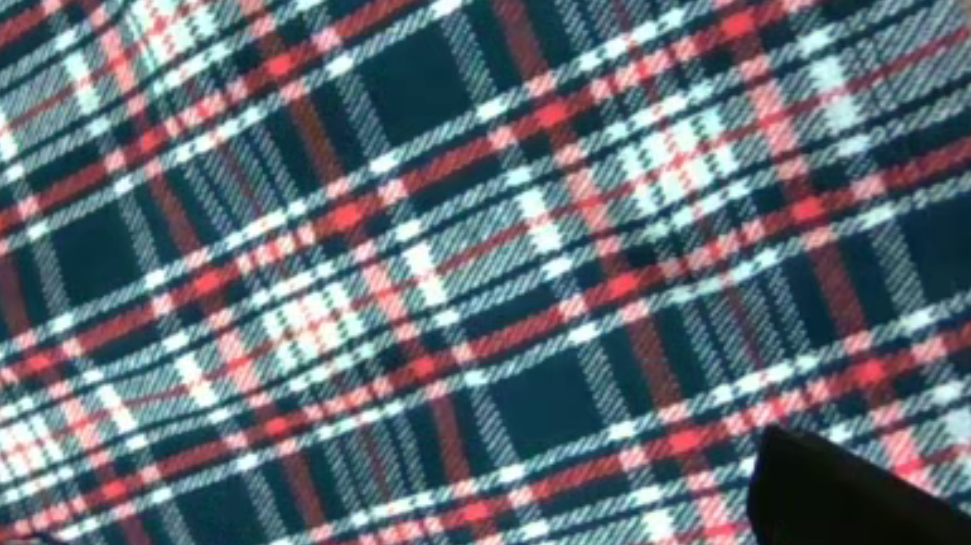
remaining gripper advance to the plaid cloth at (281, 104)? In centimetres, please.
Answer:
~9.7 centimetres
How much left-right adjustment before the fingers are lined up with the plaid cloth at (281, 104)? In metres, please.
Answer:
left 0.022 metres
